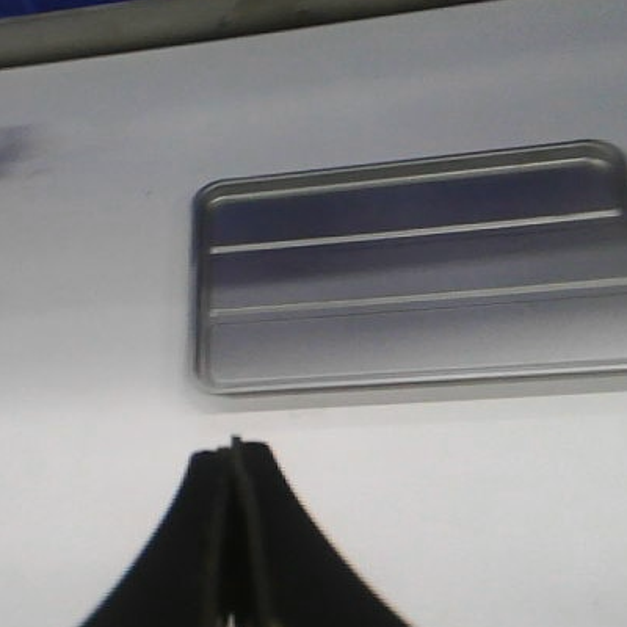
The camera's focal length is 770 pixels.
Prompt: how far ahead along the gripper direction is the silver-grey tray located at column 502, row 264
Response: 11 in in the pointing direction.

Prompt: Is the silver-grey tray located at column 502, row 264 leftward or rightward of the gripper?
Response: The silver-grey tray located at column 502, row 264? right.

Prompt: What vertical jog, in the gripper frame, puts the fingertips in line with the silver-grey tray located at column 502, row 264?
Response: Move 2 in down.

